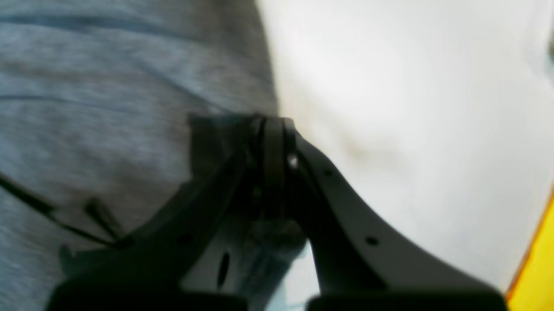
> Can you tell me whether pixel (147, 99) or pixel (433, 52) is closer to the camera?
Out of pixel (147, 99) and pixel (433, 52), closest to the camera is pixel (147, 99).
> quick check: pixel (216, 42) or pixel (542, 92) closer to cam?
The nearer to the camera, of pixel (216, 42) and pixel (542, 92), is pixel (216, 42).
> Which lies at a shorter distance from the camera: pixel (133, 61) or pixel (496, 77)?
The nearer to the camera, of pixel (133, 61) and pixel (496, 77), is pixel (133, 61).
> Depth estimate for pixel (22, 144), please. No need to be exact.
Seen from the camera, pixel (22, 144) lies at a depth of 4 inches.
